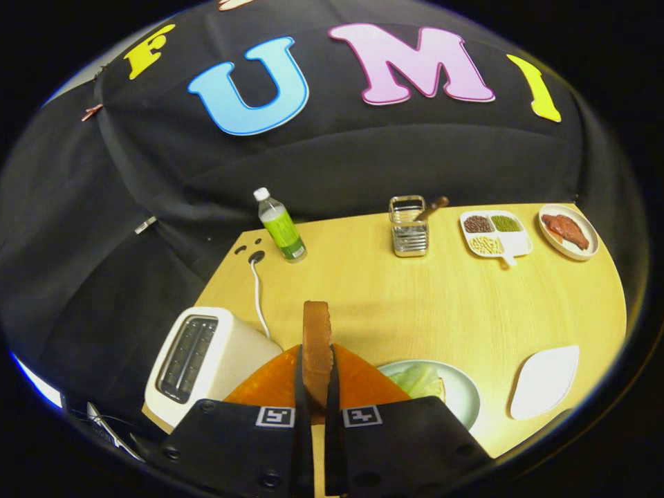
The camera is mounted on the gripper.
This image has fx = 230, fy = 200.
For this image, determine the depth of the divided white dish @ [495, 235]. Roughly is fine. Approximately 41 cm.
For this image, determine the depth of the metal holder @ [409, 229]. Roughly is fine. Approximately 45 cm.
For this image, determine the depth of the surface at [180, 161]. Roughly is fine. Approximately 59 cm.
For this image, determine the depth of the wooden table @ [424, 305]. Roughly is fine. Approximately 36 cm.
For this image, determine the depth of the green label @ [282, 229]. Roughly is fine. Approximately 50 cm.
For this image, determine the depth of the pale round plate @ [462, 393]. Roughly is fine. Approximately 21 cm.
